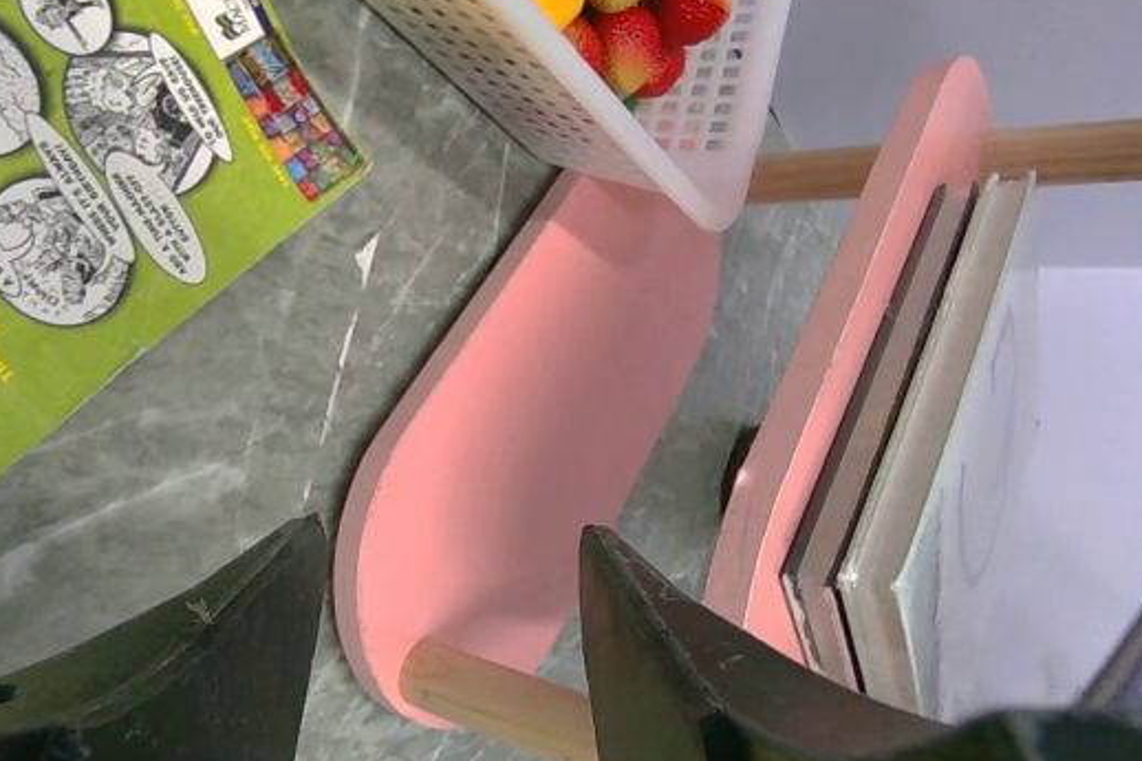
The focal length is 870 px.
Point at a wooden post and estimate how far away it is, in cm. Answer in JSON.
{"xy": [536, 715], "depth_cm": 34.4}
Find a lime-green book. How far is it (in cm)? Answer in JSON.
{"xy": [56, 122], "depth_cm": 23.9}
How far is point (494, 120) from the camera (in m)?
0.440
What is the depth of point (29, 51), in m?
0.233
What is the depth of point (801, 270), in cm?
80.3
